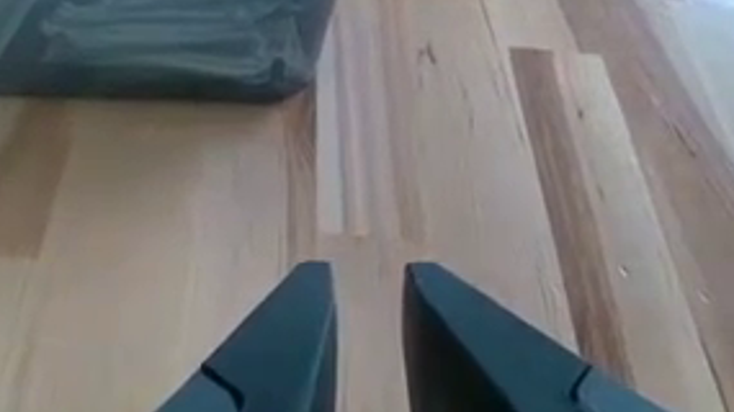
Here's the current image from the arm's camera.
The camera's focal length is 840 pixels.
From where this photo was taken, how far away is the surface at [642, 68] (inches)?
=> 15.1 inches
From the camera's point of view, which is nearer: the surface at [325, 336] or the surface at [470, 150]?
=> the surface at [325, 336]
how far is it the surface at [470, 150] to the surface at [325, 336]
(in inches)
=> 10.2 inches
